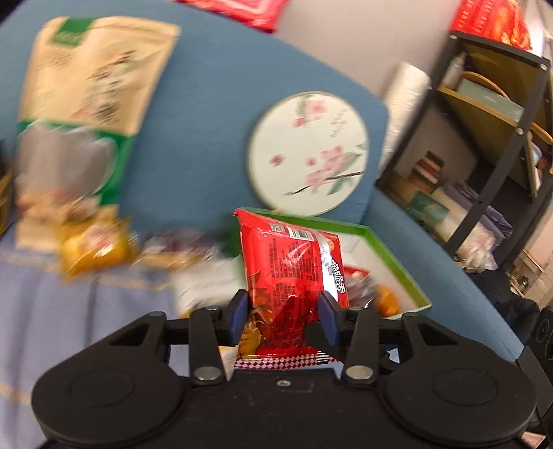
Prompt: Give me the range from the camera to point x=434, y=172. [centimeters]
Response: 56.6

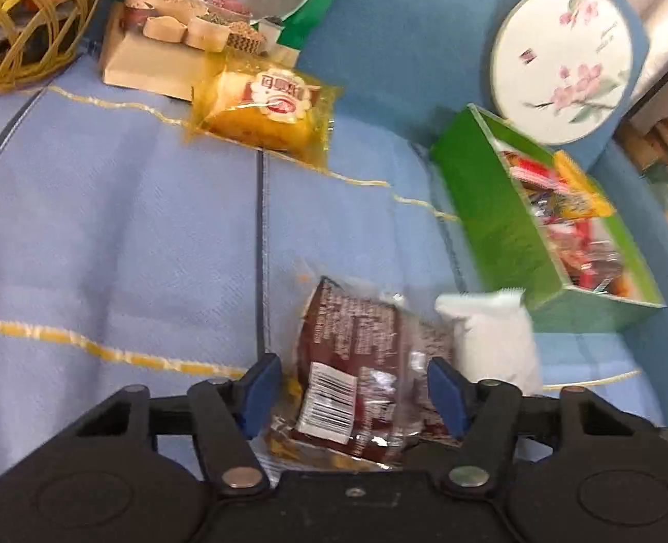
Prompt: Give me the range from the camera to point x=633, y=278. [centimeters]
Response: 37.8

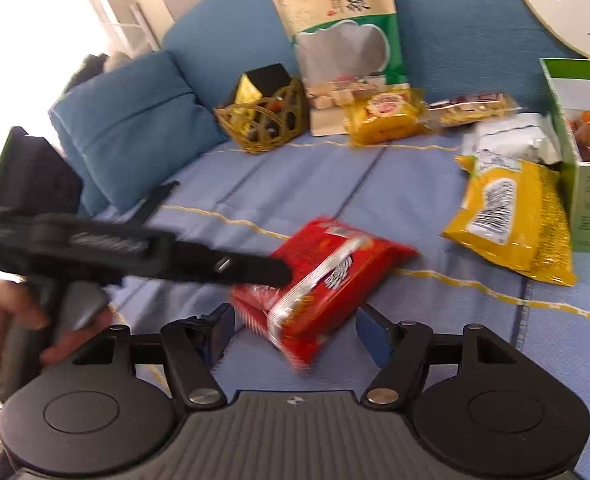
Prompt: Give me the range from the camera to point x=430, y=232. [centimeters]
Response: 19.7

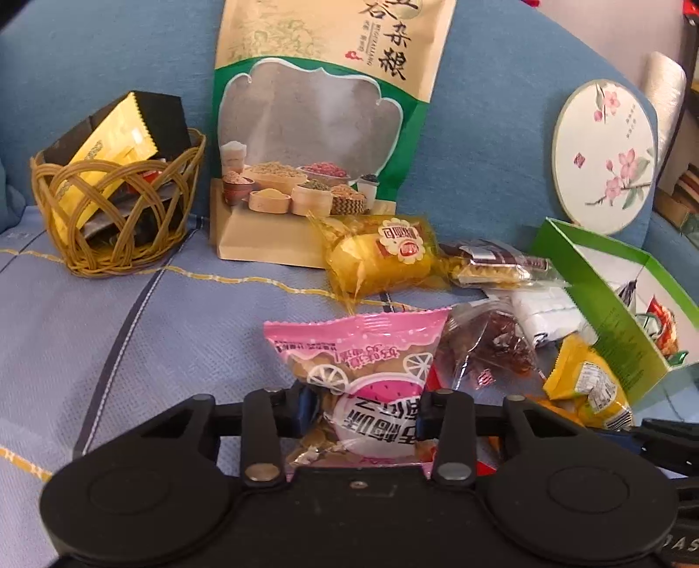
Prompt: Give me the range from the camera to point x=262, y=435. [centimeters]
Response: 7.2

